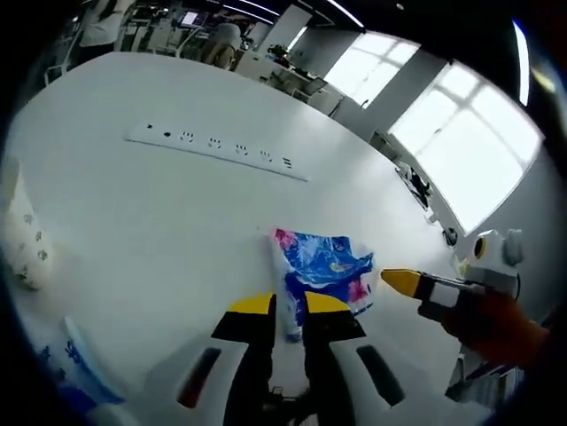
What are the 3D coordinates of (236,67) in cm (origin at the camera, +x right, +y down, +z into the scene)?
(-75.0, -205.0, 201.6)

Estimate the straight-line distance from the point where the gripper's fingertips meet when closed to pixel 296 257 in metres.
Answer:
0.047

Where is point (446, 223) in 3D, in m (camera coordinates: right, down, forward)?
(1.711, 0.126, 1.511)

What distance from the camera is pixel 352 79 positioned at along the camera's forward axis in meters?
2.822

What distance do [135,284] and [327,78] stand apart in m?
4.584

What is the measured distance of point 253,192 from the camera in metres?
0.226

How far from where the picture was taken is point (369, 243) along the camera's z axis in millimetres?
303

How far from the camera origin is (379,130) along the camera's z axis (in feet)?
7.699

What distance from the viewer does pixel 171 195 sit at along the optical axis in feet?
0.519

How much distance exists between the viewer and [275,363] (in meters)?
0.116

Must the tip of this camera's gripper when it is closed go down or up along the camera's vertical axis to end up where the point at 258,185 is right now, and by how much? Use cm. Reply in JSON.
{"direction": "up", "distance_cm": 8.5}

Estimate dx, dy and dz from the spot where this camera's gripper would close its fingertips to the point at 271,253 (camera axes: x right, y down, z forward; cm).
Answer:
(-1.6, -0.9, 6.1)

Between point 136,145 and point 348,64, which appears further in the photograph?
point 348,64

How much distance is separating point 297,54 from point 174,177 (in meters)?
5.849

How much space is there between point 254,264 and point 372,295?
0.565 feet

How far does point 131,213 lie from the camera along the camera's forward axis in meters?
0.122

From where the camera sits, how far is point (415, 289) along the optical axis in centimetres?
14.4

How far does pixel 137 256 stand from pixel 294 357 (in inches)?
6.08

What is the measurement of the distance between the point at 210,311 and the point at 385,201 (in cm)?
52.7

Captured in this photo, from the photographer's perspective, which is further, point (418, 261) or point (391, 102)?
point (391, 102)

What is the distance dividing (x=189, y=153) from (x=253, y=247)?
0.142 meters

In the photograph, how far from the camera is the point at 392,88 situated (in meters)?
2.095

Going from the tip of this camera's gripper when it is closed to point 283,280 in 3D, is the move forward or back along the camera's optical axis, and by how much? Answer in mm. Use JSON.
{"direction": "forward", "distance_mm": 37}

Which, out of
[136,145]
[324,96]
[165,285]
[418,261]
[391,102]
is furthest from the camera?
[324,96]

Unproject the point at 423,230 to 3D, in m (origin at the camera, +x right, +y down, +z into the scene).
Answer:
(0.545, 0.076, 0.620)

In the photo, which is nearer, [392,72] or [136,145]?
[136,145]

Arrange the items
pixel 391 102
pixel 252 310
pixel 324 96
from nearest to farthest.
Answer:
1. pixel 252 310
2. pixel 391 102
3. pixel 324 96
